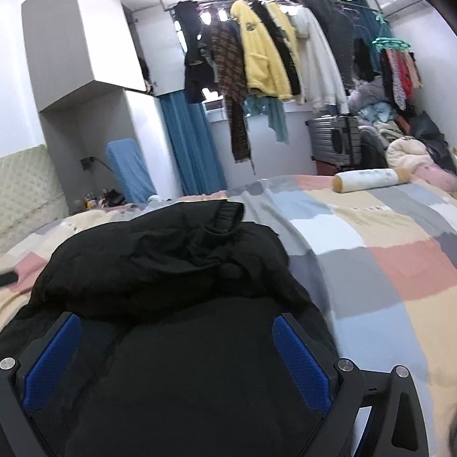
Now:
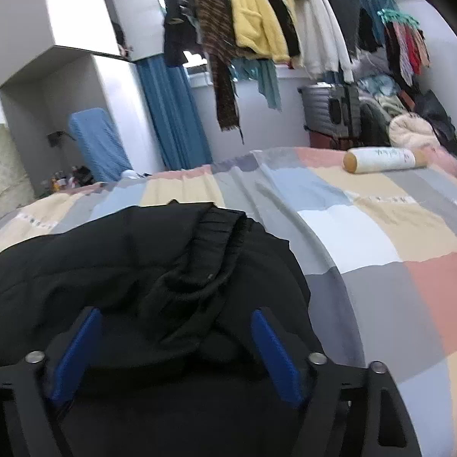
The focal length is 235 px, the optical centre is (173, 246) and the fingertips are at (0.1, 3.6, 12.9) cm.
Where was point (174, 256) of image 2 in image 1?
[207, 222]
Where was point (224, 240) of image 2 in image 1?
[232, 214]
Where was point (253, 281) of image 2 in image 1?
[249, 240]
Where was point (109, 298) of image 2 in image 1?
[172, 244]
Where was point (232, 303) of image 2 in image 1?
[238, 248]
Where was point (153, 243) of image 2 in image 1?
[197, 218]
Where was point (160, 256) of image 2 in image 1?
[200, 222]
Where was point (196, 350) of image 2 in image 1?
[219, 267]
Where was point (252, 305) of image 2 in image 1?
[248, 248]
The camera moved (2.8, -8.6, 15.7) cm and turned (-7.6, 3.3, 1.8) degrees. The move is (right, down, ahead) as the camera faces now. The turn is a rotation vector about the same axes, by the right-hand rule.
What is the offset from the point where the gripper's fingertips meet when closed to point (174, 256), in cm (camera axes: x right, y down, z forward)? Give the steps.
Match in image 1: (207, 222)
Lens distortion: small
With the camera's turn undone = (207, 222) rotated by (7.6, -3.3, -1.8) degrees = (193, 189)
Parallax in y = 189 - 256 = -67 px
Pixels from centre = 189 - 246 = -57 px
Depth = (focal length * move down - pixels from centre * move ahead) / parallax = (235 * (-8.6) - (-57) * 15.7) / (-67) = (-2021 - (-894.9)) / (-67) = -1126.1 / (-67) = 16.8 cm
Right of the camera = (x - centre x) * depth / focal length = (174 - 173) * 16.8 / 235 = 0.1 cm
Down from the camera = (y - centre y) * depth / focal length = (256 - 246) * 16.8 / 235 = 0.7 cm
From the fingertips = (right, down, depth) - fingertips = (0.1, 0.7, 16.8) - (0.1, 3.6, 12.9) = (0.0, -2.9, 3.9) cm
Is that point where the fingertips would close? no
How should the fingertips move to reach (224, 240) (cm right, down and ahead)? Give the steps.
Match in image 1: (232, 214)
Lens distortion: small
With the camera's turn undone = (232, 214) rotated by (7.6, -3.3, -1.8) degrees = (218, 180)
Parallax in y = 180 - 240 = -60 px
Pixels from centre = 180 - 246 = -66 px
Depth = (focal length * move down - pixels from centre * move ahead) / parallax = (235 * (-8.6) - (-66) * 15.7) / (-60) = (-2021 - (-1036.2)) / (-60) = -984.8 / (-60) = 16.4 cm
Right of the camera = (x - centre x) * depth / focal length = (224 - 173) * 16.4 / 235 = 3.6 cm
Down from the camera = (y - centre y) * depth / focal length = (240 - 246) * 16.4 / 235 = -0.4 cm
From the fingertips = (right, down, depth) - fingertips = (3.6, -0.4, 16.4) - (0.1, 3.6, 12.9) = (3.5, -4.0, 3.5) cm
Is that point where the fingertips would close? no
